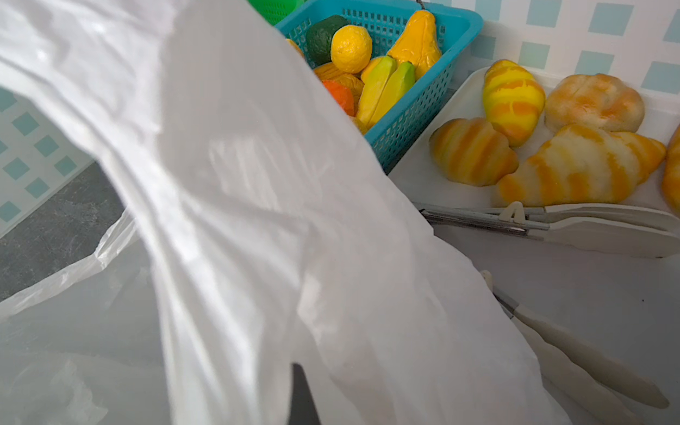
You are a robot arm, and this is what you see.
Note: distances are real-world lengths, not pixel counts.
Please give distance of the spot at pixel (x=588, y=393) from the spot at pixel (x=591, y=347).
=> 0.028 m
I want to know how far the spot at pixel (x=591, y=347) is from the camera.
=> 0.290 m
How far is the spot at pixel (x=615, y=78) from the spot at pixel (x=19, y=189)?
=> 0.873 m
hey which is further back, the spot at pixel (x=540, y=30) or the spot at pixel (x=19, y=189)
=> the spot at pixel (x=19, y=189)
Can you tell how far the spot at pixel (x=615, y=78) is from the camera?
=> 0.415 m
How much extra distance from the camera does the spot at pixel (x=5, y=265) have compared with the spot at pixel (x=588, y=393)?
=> 0.192 m
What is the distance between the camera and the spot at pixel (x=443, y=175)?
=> 0.433 m
